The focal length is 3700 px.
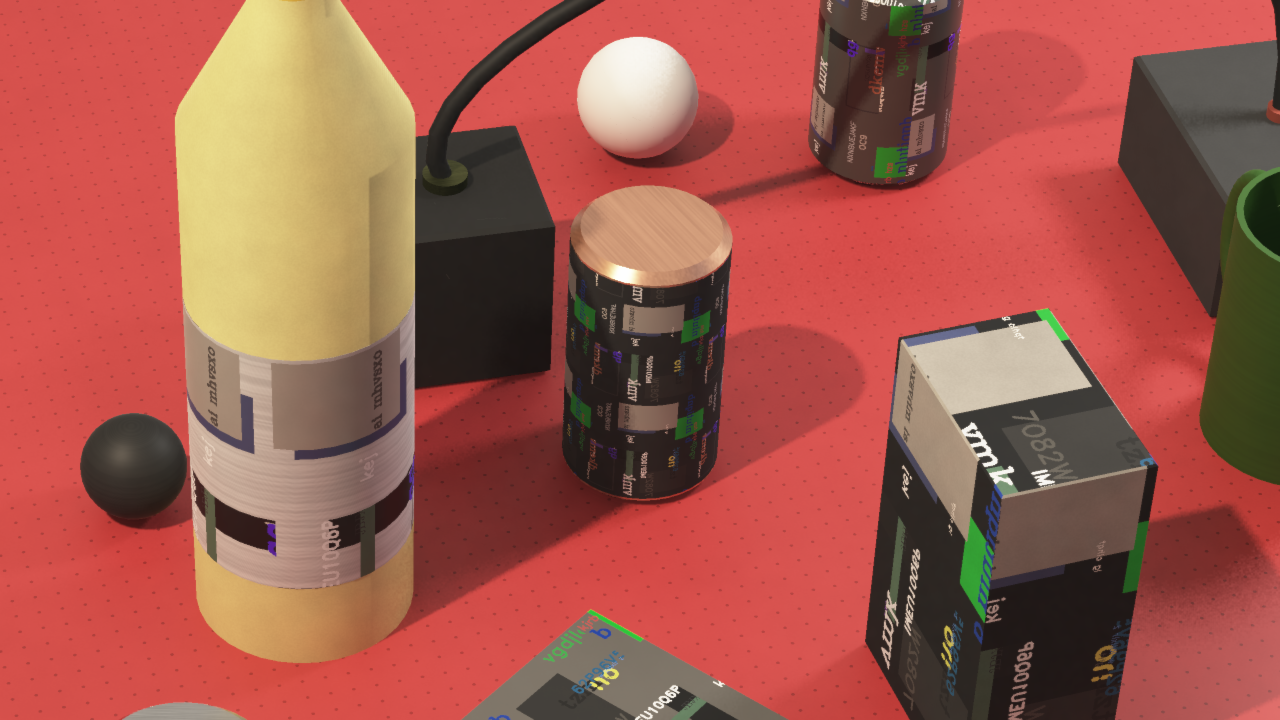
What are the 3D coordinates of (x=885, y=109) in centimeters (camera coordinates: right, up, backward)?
(11.3, 11.5, -169.9)

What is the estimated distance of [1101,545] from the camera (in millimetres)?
1357

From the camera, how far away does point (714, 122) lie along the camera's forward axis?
1768 mm

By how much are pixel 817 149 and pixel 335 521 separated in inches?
15.84

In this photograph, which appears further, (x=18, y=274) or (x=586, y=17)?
(x=586, y=17)

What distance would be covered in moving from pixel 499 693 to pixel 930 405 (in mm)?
207

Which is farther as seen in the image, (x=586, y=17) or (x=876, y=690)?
(x=586, y=17)

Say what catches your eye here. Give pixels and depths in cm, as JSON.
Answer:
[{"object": "can", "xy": [645, 342], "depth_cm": 149.4}]

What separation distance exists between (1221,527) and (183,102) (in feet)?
1.599

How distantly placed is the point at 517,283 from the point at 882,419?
0.169 metres

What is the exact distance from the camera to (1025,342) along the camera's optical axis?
1392 millimetres

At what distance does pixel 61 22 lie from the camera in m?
1.811

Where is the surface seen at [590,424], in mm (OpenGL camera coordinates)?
(-21, -27, -1532)

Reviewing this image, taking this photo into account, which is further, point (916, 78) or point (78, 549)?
point (916, 78)

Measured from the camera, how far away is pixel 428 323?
5.189ft

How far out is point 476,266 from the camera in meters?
1.569

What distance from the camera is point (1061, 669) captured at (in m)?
1.393

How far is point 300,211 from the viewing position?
1.329m
